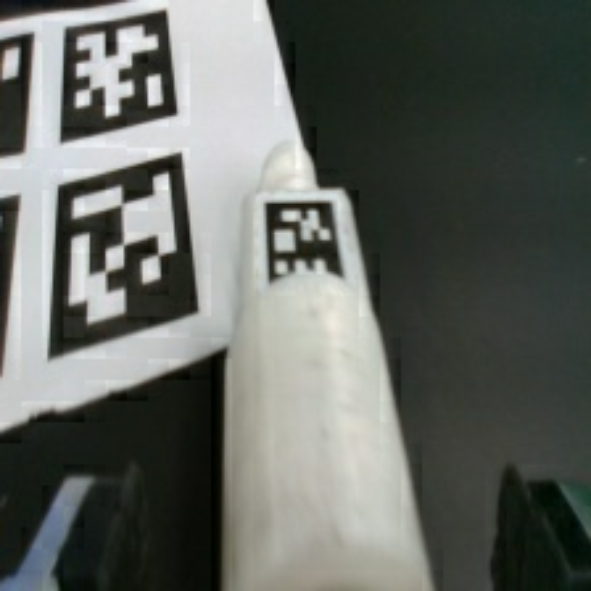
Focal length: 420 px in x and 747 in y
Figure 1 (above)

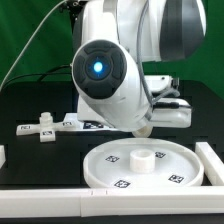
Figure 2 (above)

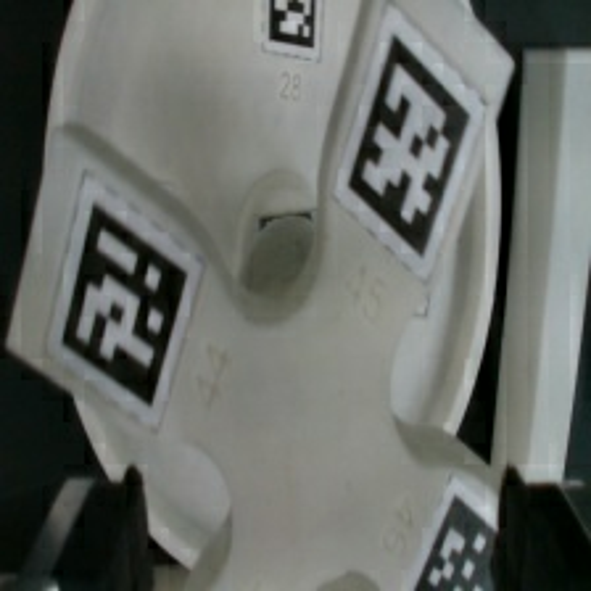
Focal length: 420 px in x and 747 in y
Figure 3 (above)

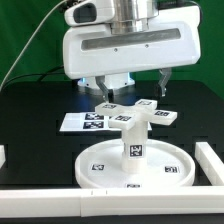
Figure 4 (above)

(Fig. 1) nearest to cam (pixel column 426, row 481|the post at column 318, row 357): The post at column 318, row 357
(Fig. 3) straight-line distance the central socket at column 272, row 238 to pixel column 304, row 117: 34 millimetres
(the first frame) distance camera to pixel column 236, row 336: 101 millimetres
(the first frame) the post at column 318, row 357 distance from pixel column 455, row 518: 59 millimetres
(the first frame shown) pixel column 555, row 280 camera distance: 153 millimetres
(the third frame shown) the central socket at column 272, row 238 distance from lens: 191 millimetres
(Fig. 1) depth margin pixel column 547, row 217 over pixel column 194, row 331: 27 millimetres
